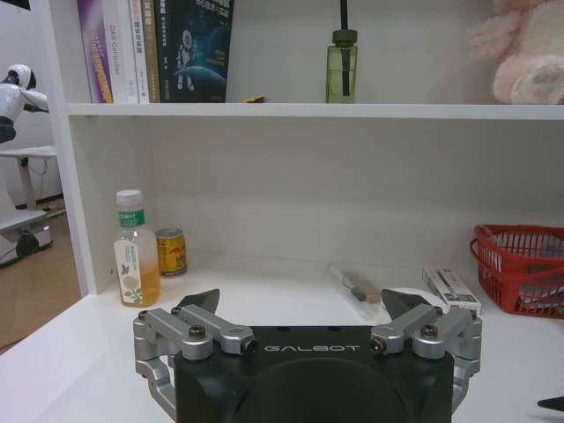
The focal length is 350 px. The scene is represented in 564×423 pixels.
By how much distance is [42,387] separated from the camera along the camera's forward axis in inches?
17.19

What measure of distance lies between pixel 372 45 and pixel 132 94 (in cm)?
45.4

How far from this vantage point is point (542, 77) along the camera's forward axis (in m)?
0.445

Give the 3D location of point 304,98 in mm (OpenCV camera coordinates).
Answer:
(42, -245, 718)

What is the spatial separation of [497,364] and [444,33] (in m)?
0.572

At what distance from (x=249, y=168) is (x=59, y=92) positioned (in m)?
0.375

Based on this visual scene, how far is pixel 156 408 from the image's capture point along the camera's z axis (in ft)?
1.286

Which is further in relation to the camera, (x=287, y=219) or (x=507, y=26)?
(x=287, y=219)

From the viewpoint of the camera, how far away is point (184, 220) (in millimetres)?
843

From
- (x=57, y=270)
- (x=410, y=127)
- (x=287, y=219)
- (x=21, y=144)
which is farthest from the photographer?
(x=21, y=144)

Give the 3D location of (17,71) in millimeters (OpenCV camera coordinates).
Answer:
(-2029, -1101, 2612)

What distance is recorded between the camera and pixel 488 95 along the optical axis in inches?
25.94

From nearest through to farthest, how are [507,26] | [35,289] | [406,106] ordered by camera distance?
[406,106]
[507,26]
[35,289]

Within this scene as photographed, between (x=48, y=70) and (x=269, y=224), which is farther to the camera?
(x=269, y=224)

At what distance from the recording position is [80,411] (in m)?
0.388

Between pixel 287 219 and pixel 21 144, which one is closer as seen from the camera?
pixel 287 219

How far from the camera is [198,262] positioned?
2.633 feet

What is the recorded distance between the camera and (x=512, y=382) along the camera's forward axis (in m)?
0.449

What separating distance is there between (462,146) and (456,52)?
177mm

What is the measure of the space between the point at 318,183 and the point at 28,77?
2.955m

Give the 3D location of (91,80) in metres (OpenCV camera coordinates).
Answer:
(-0.336, -0.237, 0.598)

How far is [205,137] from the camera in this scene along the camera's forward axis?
774 mm

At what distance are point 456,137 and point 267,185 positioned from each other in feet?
1.321
